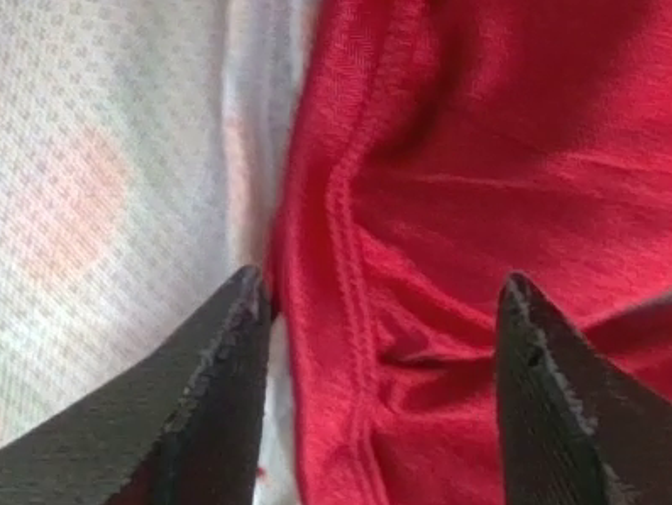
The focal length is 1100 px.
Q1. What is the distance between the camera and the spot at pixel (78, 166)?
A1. Depth: 7.5 inches.

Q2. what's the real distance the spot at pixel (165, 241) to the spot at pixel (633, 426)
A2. It's about 5.0 inches.

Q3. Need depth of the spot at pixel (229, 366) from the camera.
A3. 4.4 inches from the camera.

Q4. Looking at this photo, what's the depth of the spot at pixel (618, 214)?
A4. 7.2 inches from the camera.

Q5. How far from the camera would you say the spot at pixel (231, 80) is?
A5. Looks like 7.2 inches.

